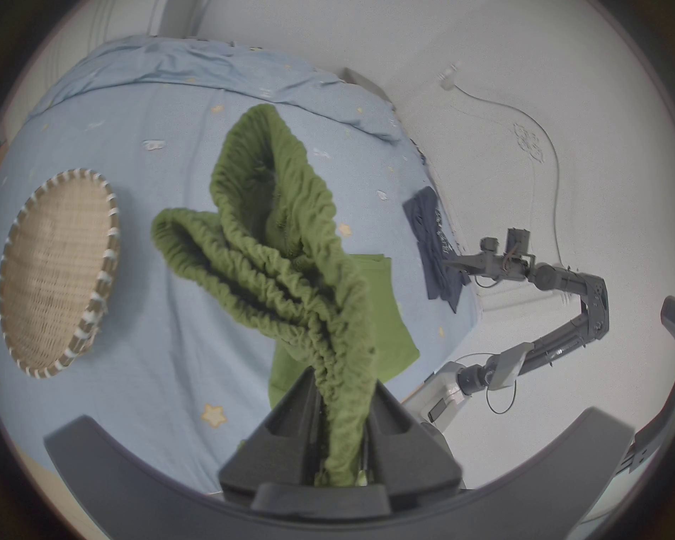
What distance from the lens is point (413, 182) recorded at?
74.3cm

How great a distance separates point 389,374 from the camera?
1.111ft

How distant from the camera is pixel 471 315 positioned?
27.73 inches

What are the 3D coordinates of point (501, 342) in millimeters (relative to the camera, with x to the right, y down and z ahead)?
(778, 342, 656)

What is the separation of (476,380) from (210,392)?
0.629 metres

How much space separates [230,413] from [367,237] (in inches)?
17.82

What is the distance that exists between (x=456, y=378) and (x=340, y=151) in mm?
786

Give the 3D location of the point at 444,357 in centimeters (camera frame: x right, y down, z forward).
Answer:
(34.7, 28.4, 51.2)

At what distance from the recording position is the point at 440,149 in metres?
0.858

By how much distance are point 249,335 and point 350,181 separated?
17.94 inches

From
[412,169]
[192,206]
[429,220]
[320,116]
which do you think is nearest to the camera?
[192,206]

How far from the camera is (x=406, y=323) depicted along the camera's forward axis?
0.450 m

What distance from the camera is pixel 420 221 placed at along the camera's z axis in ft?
2.056

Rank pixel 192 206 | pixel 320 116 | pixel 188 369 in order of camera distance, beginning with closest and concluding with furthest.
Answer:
pixel 188 369 < pixel 192 206 < pixel 320 116

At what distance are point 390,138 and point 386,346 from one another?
85.3 cm

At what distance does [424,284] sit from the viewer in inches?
21.49

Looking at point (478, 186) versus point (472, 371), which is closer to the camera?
point (472, 371)

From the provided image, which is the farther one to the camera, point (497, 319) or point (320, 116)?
point (497, 319)

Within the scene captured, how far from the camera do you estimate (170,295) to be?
20.1cm

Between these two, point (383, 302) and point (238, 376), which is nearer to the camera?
point (238, 376)

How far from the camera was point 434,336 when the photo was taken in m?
0.507

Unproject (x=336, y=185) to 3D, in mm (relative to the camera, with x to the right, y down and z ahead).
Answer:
(-3, -221, 453)

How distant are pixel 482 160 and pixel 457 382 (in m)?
0.987
